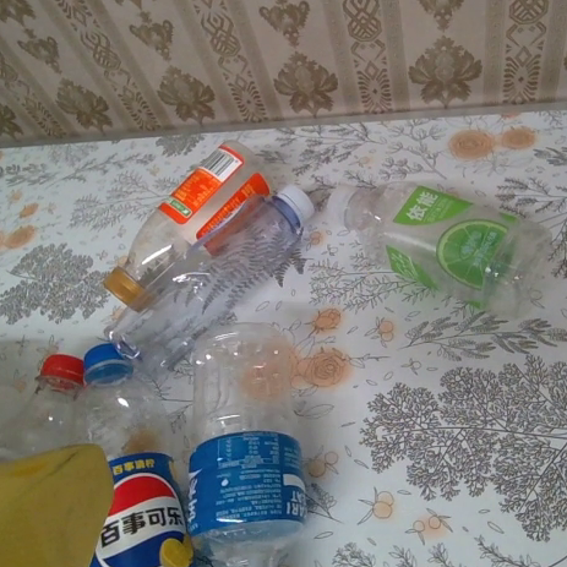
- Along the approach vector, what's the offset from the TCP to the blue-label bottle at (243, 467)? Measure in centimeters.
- ~11.6 centimeters.
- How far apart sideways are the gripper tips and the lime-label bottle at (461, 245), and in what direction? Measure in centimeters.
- 7.6 centimeters to the right.
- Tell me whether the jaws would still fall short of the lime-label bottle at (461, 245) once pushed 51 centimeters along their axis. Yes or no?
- No.
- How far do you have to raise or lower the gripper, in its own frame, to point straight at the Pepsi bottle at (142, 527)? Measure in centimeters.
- 15.0 centimeters down.
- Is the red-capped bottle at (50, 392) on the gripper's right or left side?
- Left.
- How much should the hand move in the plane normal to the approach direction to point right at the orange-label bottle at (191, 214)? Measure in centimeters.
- 11.6 centimeters to the left and 3.9 centimeters down.
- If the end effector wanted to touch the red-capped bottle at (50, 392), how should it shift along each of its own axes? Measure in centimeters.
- 20.7 centimeters to the left, 14.3 centimeters down and 20.4 centimeters forward.
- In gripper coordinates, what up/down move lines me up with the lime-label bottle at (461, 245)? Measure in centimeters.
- 3.6 centimeters down.
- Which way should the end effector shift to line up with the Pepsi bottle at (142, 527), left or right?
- Left.
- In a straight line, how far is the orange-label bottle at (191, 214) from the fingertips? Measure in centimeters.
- ~31.5 centimeters.
